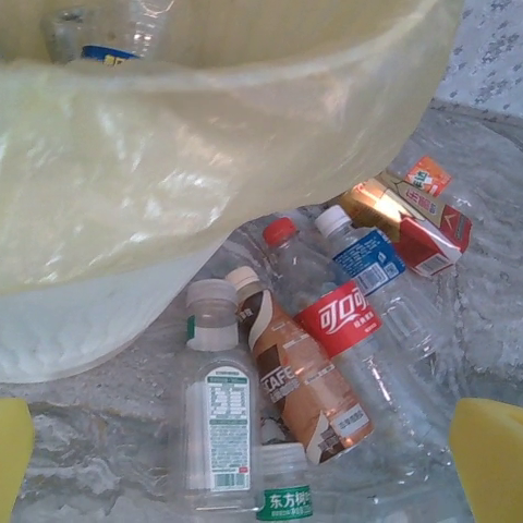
If the blue label at 371,260 gets towed away from the middle of the image, which side goes last, left or right?
left
After a horizontal flip of the image, would the blue label at 371,260 sit on the right side of the green label at 286,503?
no
